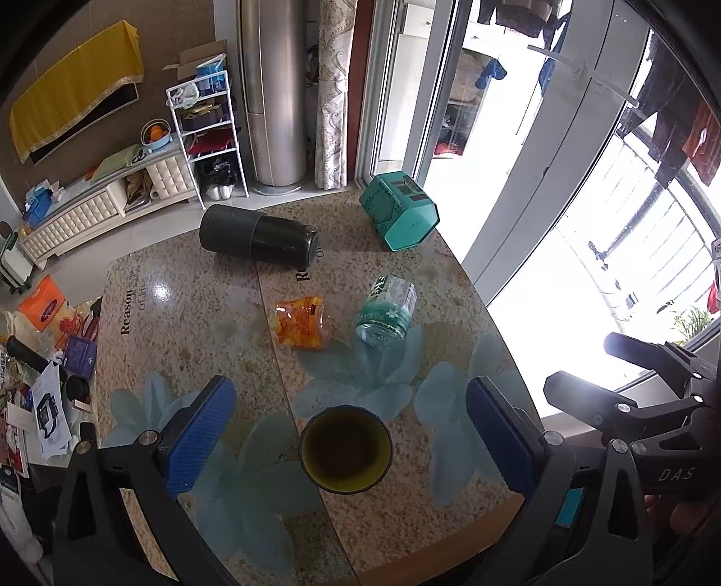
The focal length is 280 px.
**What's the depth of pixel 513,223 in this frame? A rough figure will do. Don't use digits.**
Sixty-four centimetres

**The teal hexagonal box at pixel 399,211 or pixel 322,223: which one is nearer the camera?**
The teal hexagonal box at pixel 399,211

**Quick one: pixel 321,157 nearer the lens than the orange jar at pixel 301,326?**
No

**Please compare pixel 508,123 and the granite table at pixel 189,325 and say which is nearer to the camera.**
The granite table at pixel 189,325

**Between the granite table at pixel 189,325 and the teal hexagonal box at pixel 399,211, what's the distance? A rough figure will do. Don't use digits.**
Thirty-five centimetres

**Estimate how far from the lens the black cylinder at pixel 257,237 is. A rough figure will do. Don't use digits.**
Thirty-seven centimetres

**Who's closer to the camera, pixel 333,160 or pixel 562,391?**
Pixel 562,391

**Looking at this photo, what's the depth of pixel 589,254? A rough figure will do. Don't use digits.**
One hundred fifty-two centimetres

